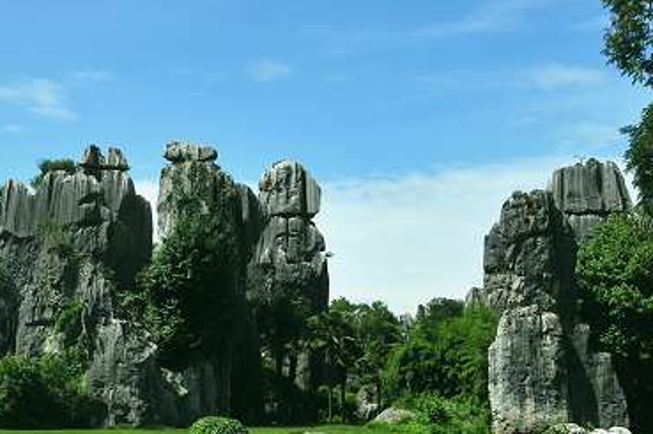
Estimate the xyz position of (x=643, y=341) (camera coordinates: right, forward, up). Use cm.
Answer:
(1531, 5035, -600)

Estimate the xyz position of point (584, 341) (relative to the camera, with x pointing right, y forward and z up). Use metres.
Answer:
(11.30, 45.49, -5.43)

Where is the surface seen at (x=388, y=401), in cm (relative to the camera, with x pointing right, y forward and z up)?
(394, 6592, -1176)

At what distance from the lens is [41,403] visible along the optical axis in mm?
48100

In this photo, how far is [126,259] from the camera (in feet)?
212

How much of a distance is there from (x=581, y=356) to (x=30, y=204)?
35254mm

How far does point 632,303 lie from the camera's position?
50.1 metres

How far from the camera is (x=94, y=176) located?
64.9 m

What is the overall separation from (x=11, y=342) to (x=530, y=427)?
33363 millimetres

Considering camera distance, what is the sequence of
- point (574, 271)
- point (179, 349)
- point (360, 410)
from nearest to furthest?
point (574, 271) → point (179, 349) → point (360, 410)

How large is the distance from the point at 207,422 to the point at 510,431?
14.6m

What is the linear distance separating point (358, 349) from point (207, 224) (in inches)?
702

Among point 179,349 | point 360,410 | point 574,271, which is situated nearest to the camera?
point 574,271

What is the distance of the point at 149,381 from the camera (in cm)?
5109

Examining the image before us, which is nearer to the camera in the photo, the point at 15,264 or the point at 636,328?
the point at 636,328

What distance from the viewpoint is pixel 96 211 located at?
205 feet

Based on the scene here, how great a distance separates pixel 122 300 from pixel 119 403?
10861 mm

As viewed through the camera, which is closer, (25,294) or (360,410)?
(25,294)

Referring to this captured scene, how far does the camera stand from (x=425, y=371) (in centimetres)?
5980

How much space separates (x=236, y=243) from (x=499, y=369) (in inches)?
988

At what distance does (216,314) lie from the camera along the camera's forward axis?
59463 millimetres

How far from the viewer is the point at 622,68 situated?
29588 millimetres

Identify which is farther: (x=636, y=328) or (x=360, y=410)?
(x=360, y=410)
